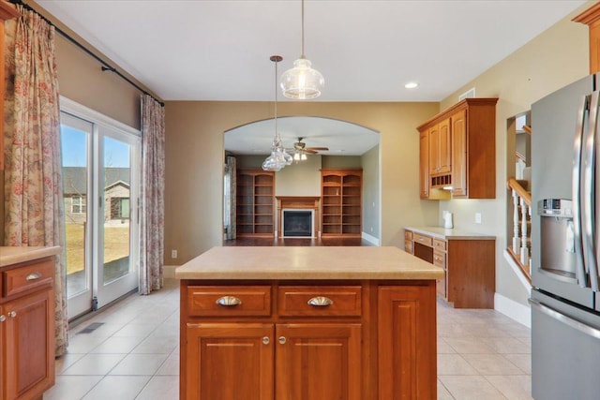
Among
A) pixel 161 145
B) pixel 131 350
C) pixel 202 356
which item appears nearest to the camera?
pixel 202 356

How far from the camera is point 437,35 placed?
3.17 m

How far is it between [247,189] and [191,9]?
27.6 ft

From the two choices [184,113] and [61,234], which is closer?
[61,234]

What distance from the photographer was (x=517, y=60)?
3.51 metres

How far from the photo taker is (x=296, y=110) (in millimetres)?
5199

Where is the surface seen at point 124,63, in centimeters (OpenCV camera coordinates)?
(-203, -158, 385)

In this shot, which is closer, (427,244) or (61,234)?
(61,234)

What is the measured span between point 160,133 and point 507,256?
4.72m

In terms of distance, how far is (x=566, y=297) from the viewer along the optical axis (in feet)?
5.45

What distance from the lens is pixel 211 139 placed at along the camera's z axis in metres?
5.23

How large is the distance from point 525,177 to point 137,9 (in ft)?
14.6

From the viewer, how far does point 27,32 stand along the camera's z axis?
2.48 metres

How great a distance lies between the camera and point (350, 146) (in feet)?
30.2

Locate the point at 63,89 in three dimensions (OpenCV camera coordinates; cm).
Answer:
(-217, -101, 306)

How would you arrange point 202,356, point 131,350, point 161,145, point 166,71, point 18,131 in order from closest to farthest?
point 202,356, point 18,131, point 131,350, point 166,71, point 161,145

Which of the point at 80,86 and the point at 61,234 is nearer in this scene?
the point at 61,234

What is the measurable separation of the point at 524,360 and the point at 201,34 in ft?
13.1

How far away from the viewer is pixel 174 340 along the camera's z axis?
302cm

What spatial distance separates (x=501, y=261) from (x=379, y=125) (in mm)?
2576

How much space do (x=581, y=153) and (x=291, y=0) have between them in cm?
220

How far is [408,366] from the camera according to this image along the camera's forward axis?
5.13 ft

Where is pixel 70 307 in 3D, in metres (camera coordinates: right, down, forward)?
(-2.24, 1.05, 3.26)
